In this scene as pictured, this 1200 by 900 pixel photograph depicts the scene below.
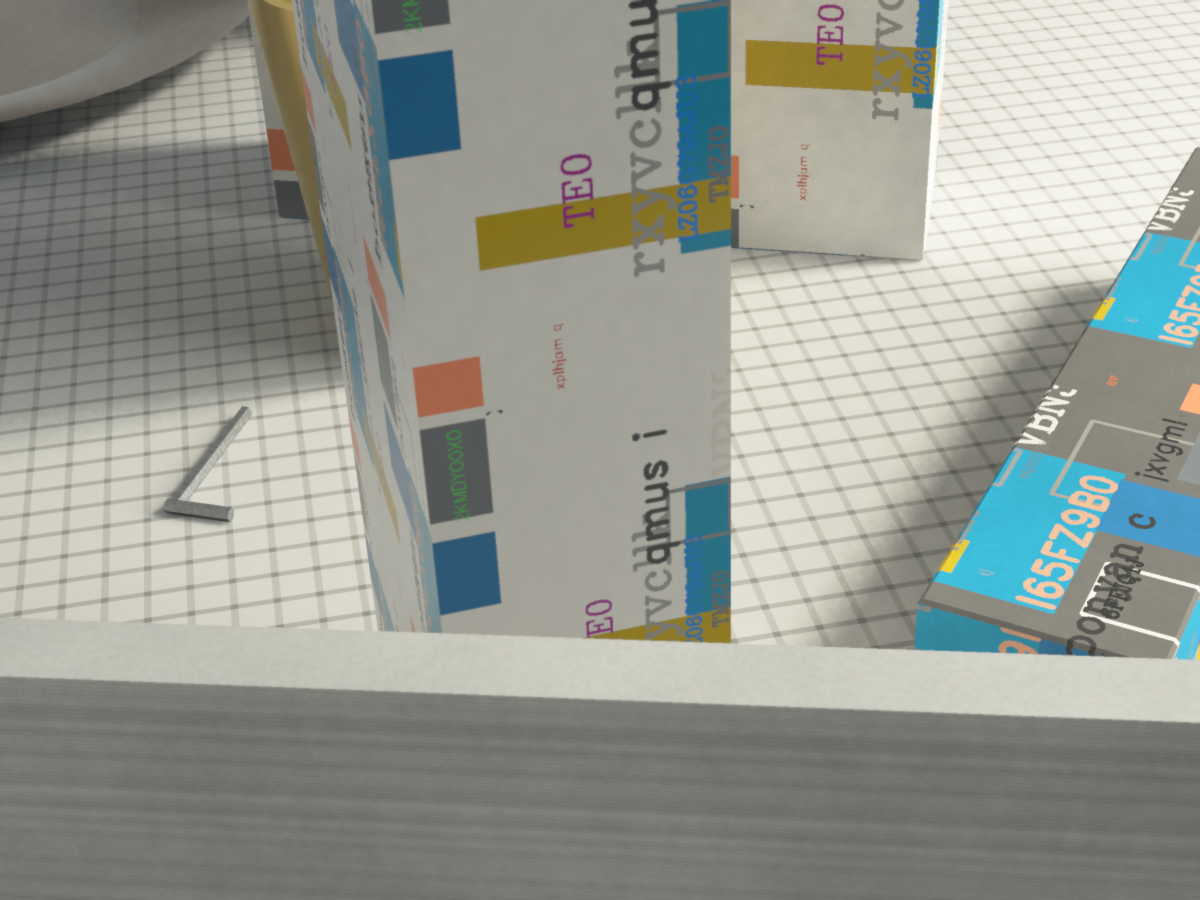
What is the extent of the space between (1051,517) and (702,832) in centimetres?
16.8

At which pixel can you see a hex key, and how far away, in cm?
(202, 471), 44.9 cm

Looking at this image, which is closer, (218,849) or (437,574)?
(218,849)

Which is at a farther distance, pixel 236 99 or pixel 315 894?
pixel 236 99

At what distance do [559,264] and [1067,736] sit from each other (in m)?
0.080

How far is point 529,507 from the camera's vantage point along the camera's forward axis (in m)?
0.246

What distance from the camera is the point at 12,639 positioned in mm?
216

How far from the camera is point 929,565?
0.413 metres

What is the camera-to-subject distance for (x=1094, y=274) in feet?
1.685

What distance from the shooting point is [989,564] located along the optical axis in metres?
0.351

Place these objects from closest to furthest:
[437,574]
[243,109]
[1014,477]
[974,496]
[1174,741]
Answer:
1. [1174,741]
2. [437,574]
3. [1014,477]
4. [974,496]
5. [243,109]

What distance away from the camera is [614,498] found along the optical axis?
0.249m

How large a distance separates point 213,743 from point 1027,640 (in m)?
0.170

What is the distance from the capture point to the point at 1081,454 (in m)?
0.379

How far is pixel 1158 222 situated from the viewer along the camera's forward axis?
456 mm

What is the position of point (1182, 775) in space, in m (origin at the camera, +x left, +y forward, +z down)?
(-0.062, 0.202, 0.034)

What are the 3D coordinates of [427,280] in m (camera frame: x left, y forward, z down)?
(0.020, 0.224, -0.020)

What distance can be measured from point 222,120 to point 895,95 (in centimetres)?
23.2
